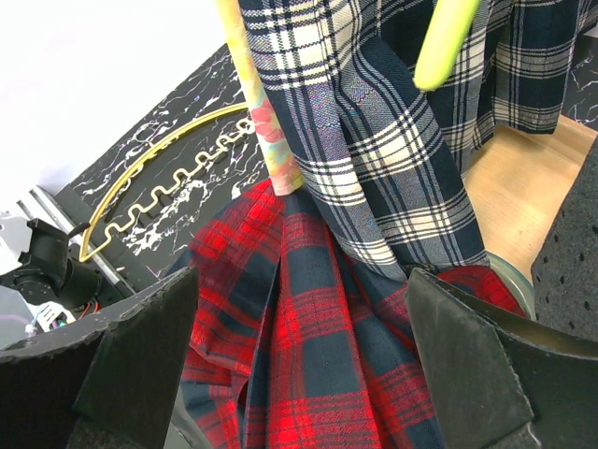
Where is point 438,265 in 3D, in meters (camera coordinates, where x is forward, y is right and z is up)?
(0.315, 0.117, -0.032)

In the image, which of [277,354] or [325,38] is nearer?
[325,38]

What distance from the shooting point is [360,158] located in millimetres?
226

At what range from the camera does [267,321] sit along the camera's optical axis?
31.0 cm

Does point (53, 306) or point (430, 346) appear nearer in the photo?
point (430, 346)

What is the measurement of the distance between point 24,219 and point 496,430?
1.705 ft

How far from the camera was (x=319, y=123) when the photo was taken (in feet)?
0.620

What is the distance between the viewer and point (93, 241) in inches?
24.04

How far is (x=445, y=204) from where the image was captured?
0.265 meters

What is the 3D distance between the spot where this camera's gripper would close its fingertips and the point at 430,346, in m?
0.056

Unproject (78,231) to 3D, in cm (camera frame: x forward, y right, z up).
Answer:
(59.3, -36.6, -0.5)

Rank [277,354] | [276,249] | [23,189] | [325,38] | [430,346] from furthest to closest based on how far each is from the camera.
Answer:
[23,189]
[276,249]
[277,354]
[325,38]
[430,346]

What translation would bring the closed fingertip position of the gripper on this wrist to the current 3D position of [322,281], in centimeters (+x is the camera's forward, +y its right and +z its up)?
(14.1, 1.8, -2.2)

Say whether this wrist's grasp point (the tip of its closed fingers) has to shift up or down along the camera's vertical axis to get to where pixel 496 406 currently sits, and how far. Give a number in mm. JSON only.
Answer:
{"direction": "down", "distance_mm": 19}

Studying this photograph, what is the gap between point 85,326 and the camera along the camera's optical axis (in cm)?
8.8

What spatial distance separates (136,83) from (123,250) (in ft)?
1.224

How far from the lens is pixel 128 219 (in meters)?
0.615

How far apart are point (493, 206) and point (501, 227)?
31 mm

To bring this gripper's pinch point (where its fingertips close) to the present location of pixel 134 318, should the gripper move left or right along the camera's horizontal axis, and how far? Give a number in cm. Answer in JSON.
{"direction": "left", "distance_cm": 4.2}

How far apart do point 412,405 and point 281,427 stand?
9.6 cm

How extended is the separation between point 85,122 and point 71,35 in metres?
0.158

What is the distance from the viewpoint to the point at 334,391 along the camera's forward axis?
0.837ft

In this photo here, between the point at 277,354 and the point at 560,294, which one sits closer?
the point at 560,294

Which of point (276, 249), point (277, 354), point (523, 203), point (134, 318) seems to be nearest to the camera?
point (134, 318)

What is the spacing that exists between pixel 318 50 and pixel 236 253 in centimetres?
26.9

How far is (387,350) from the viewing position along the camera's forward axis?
264 mm

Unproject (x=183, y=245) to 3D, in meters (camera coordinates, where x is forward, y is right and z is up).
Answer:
(0.562, -0.183, -0.026)
